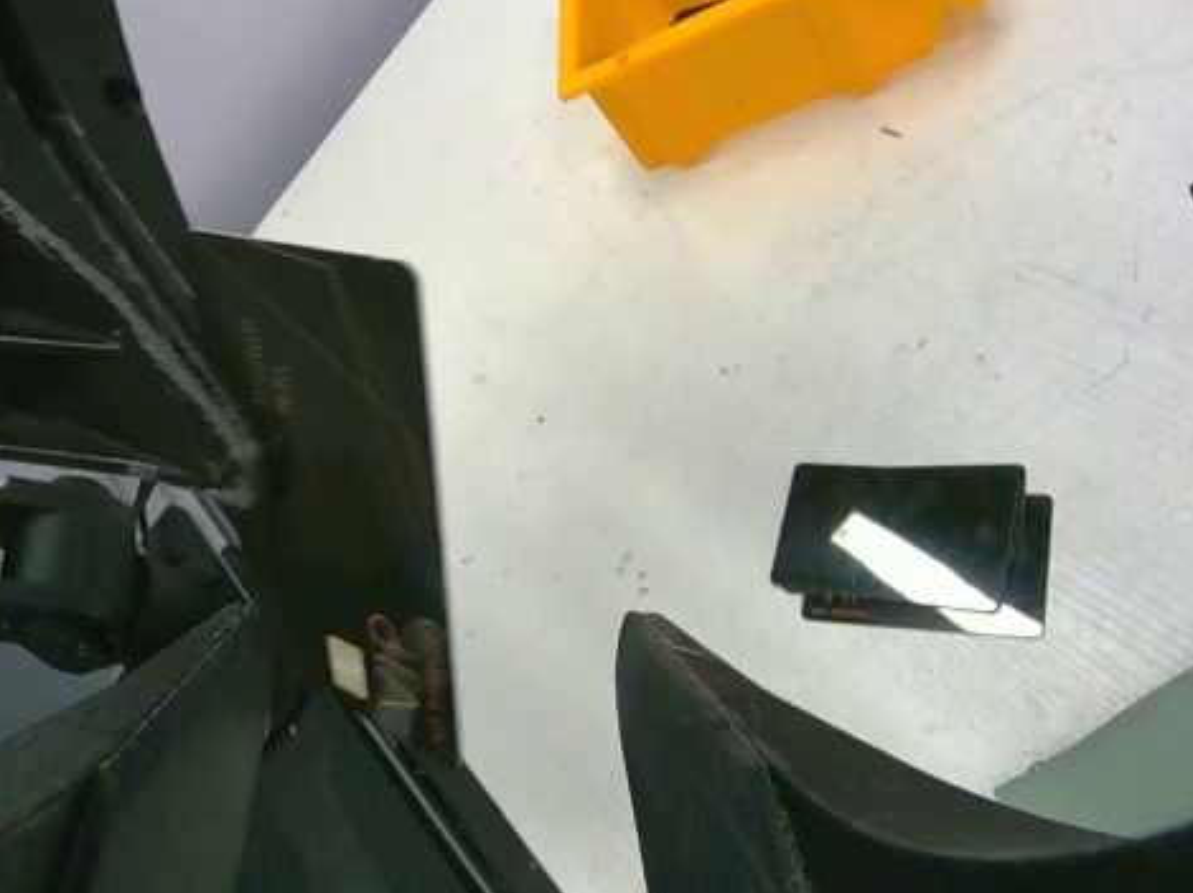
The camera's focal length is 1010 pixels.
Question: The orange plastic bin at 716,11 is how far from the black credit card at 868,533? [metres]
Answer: 0.24 m

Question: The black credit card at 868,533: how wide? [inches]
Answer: 2 in

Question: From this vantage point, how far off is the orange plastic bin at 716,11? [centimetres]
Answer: 44 cm

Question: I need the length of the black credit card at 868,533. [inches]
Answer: 3 in

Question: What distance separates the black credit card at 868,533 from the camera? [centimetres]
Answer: 39 cm

